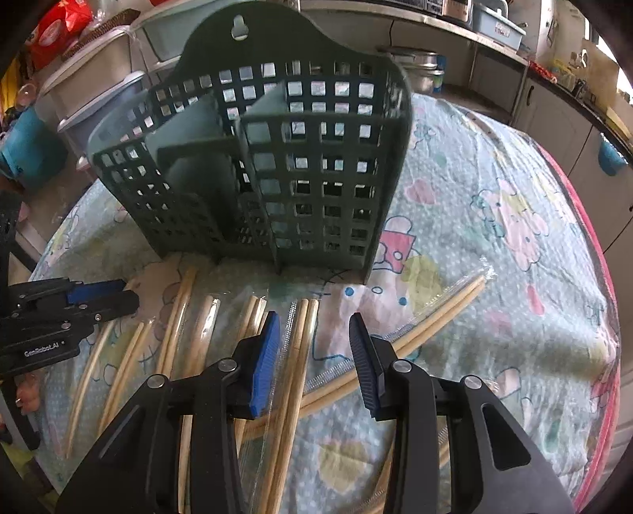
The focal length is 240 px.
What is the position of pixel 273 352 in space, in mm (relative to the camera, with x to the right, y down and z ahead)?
(-17, 39, 97)

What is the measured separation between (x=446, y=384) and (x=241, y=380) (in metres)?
0.070

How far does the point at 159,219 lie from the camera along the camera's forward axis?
0.142 metres

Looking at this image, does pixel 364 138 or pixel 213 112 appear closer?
pixel 364 138

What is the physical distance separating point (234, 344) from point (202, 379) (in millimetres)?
67

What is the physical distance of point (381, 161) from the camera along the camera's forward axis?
84mm

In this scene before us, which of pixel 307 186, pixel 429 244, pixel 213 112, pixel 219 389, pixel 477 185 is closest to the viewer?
pixel 219 389

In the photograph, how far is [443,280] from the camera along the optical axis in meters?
0.150

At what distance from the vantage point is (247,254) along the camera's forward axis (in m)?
0.161

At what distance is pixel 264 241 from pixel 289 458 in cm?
12.6

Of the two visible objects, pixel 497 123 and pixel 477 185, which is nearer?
pixel 477 185

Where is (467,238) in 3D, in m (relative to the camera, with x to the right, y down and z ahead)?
(0.125, -0.018, 0.169)

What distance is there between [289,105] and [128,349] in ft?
0.650

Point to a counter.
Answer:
[571, 97]

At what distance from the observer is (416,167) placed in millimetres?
222

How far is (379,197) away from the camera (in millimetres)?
100

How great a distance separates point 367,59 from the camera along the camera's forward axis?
0.325ft

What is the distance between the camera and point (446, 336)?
0.128 metres
